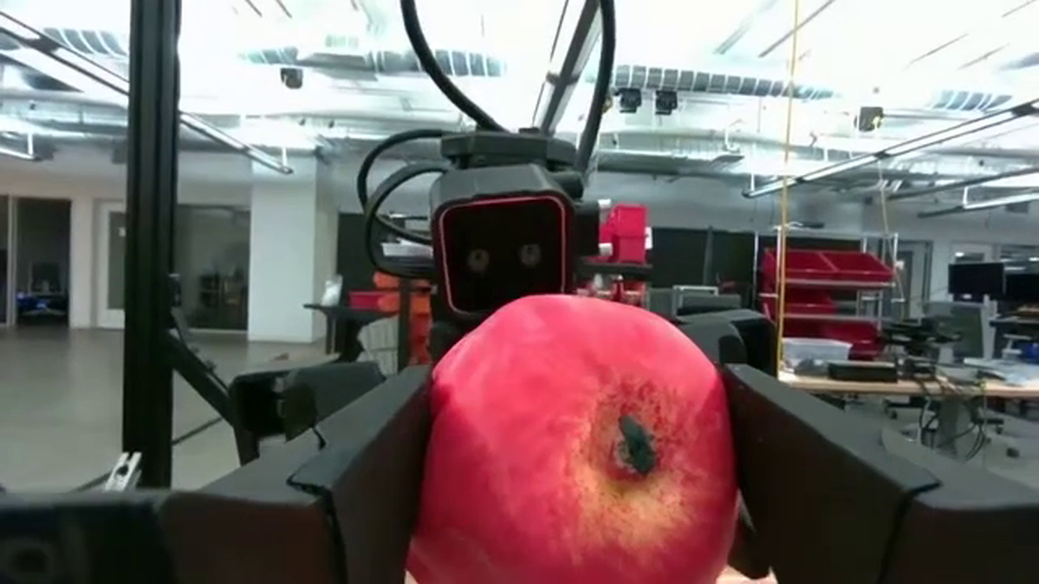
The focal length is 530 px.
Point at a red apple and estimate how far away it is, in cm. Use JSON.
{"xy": [578, 487], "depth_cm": 8.4}
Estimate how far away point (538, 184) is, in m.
0.18
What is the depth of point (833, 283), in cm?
446.9
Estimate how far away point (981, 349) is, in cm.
329.4
